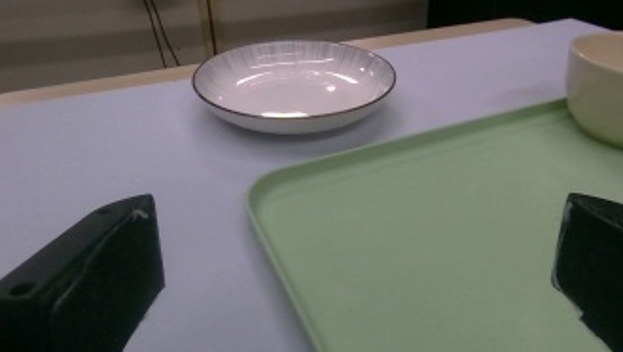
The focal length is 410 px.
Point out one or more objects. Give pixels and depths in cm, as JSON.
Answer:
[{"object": "white ribbed plate", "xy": [292, 82], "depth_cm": 41.7}]

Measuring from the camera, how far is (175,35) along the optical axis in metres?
1.449

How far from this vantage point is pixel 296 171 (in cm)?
28.2

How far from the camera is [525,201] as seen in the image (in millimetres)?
269

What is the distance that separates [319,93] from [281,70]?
6.1 cm

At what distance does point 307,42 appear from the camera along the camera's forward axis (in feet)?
1.464

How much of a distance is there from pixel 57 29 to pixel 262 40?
2.242 feet

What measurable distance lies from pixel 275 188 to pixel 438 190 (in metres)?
0.110

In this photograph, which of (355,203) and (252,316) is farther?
(355,203)

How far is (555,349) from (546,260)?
0.191 ft

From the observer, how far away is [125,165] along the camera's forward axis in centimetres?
30.9

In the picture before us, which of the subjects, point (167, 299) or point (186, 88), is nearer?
point (167, 299)

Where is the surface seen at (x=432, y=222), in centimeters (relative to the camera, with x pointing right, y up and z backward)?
(7.5, -2.9, -25.3)

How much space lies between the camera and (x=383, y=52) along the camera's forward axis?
1.654 feet

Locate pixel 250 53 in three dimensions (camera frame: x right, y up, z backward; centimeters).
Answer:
(-6.3, 12.8, -43.2)

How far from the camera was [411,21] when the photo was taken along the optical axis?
1800 mm

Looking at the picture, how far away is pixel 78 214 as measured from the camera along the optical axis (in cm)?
26.4

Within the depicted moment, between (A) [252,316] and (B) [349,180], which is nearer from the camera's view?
(A) [252,316]
